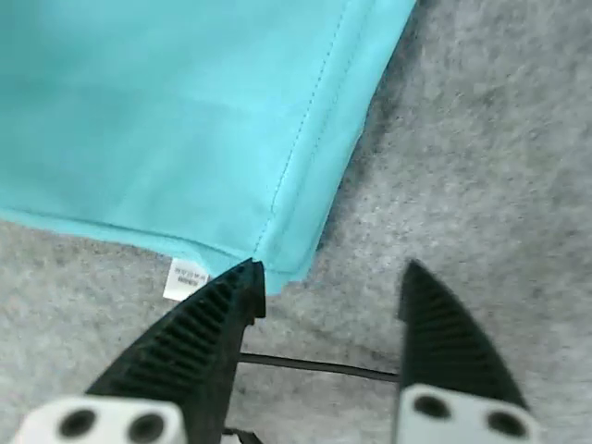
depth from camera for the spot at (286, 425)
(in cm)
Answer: It's about 20.4 cm away.
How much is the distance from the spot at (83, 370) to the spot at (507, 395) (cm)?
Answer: Straight line: 19.0 cm.
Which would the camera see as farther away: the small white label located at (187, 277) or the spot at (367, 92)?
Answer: The small white label located at (187, 277) is the more distant one.
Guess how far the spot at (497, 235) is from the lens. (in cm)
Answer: The depth is 15.8 cm.
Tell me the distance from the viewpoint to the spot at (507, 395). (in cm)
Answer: About 7.8 cm.
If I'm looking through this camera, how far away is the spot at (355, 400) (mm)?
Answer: 195 mm, roughly.
